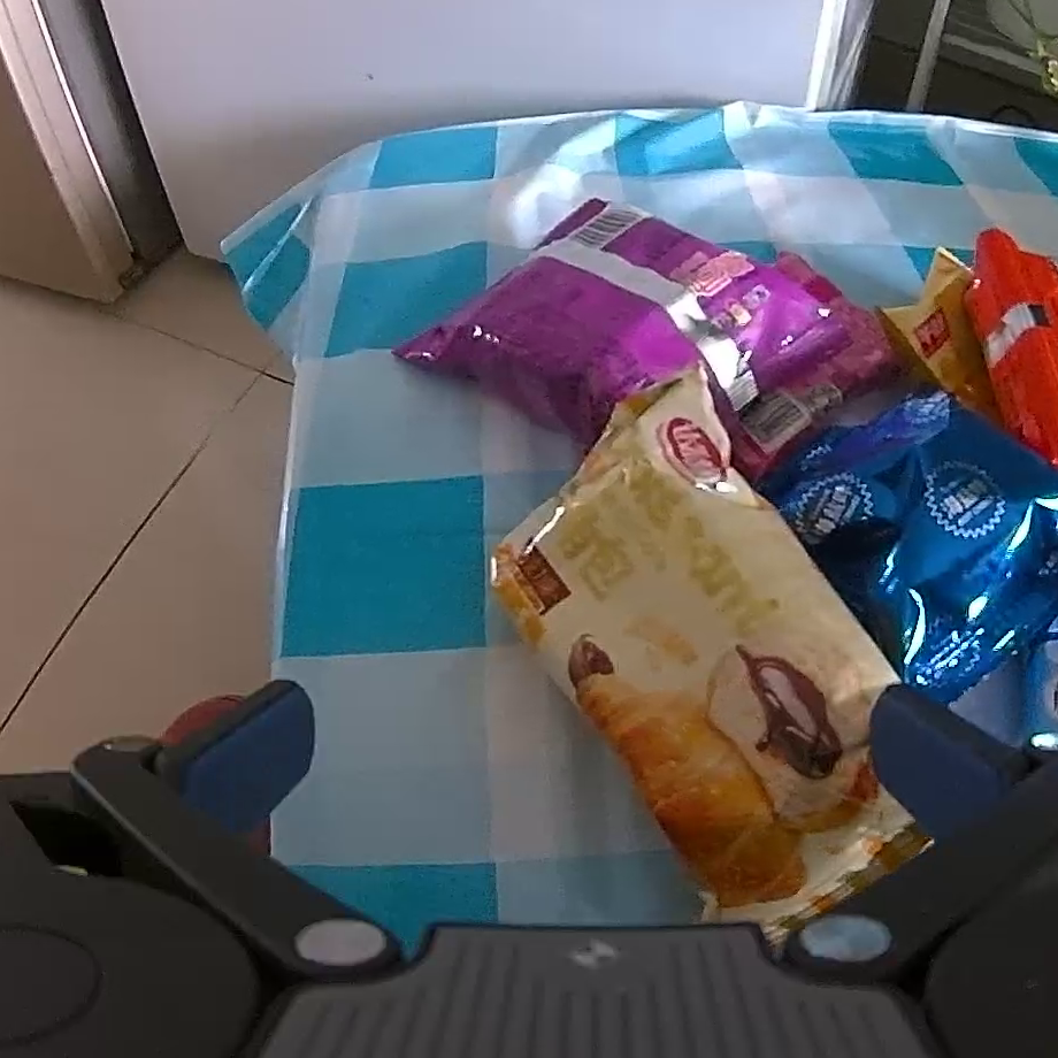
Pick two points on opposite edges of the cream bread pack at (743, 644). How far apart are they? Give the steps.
Actual size ≈ 5.6 cm
Opposite edges: (603, 735), (832, 587)
Apparent size = √((832 - 603)² + (735 - 587)²) = 273 px
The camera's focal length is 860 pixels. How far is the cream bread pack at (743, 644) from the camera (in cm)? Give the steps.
Distance = focal length · actual size / apparent size = 860 · 5.6 / 273 = 17.6 cm
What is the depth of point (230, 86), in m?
0.526
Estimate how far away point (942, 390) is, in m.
0.235
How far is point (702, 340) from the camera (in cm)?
23.4
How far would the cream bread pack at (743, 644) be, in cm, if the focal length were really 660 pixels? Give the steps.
Distance = focal length · actual size / apparent size = 660 · 5.6 / 273 = 13.5 cm
